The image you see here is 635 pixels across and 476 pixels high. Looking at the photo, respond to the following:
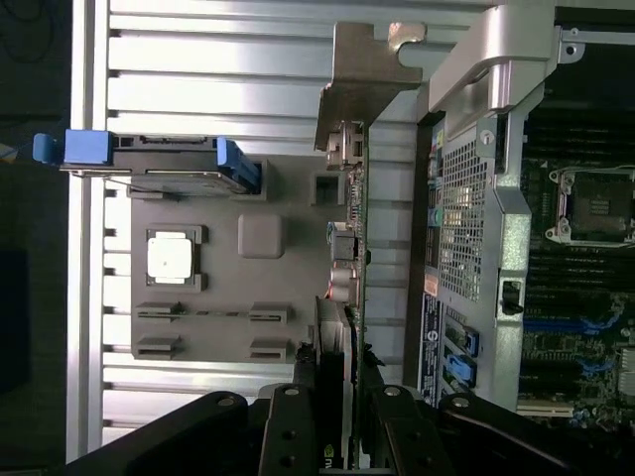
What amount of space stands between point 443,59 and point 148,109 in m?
0.30

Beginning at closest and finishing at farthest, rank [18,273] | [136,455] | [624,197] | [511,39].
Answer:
1. [136,455]
2. [511,39]
3. [624,197]
4. [18,273]

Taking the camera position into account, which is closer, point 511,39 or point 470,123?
point 511,39

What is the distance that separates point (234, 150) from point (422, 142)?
205 millimetres

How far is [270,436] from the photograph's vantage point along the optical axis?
83 mm

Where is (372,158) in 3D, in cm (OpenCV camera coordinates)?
(5.6, -8.4, 39.1)

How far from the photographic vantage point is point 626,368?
1.232 feet

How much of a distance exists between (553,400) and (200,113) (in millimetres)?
448

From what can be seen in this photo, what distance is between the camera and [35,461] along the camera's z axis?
4.174 feet

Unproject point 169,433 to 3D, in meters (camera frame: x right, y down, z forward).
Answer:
(-0.032, 0.042, 0.084)

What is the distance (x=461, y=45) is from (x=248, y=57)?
8.49 inches

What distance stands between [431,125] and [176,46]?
26.5 cm

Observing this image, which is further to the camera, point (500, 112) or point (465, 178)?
point (465, 178)

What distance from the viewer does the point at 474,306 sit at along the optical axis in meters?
0.26

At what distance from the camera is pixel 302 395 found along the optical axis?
0.340ft

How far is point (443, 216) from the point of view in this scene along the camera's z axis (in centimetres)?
33.2

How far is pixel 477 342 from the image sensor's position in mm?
248

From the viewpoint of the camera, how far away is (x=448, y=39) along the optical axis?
0.38 m

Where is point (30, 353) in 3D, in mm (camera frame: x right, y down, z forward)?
(-937, 363, 1263)

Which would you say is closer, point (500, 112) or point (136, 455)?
point (136, 455)

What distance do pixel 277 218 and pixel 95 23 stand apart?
12.44 inches

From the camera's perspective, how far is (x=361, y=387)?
0.401 ft

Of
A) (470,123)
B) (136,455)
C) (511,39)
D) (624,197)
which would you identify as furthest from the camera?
(624,197)
